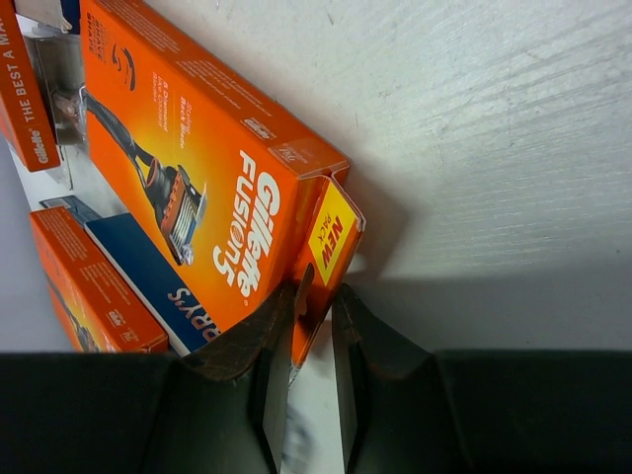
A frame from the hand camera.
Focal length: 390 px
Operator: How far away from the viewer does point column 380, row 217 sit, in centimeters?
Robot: 12.8
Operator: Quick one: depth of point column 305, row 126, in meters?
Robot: 0.139
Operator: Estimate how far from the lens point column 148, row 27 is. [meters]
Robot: 0.172
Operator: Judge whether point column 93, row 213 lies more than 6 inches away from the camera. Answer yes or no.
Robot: Yes
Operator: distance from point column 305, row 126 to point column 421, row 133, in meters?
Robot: 0.045
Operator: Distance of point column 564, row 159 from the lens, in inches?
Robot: 3.4
